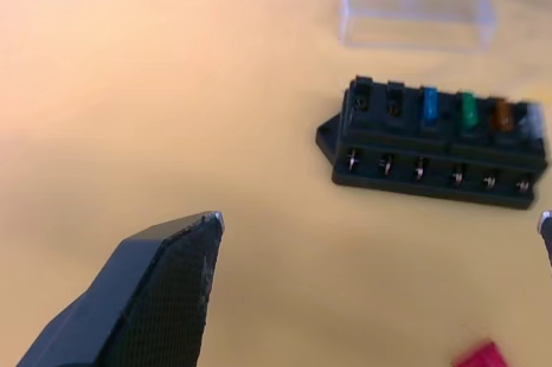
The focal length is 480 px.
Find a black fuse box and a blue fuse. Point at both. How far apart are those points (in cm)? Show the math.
Black fuse box: pixel (423, 141), depth ≈ 20.3 cm
Blue fuse: pixel (430, 94), depth ≈ 21.0 cm
Gap in the image plane ≈ 2.2 cm
Depth gap = 21.0 − 20.3 = 0.7 cm
Straight-line distance = √(gap in the image plane² + depth gap²) = √(2.2² + 0.7²) = 2.3 cm
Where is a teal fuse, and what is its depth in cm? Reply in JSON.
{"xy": [470, 117], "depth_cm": 20.4}
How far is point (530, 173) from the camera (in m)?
0.210
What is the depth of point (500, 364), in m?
0.168
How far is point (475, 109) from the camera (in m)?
0.207
